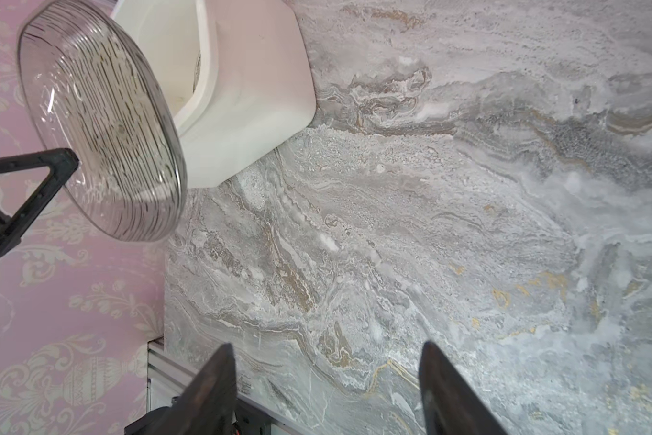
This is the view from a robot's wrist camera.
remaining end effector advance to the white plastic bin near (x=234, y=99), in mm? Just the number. 268
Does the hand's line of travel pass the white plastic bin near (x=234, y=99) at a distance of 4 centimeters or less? No
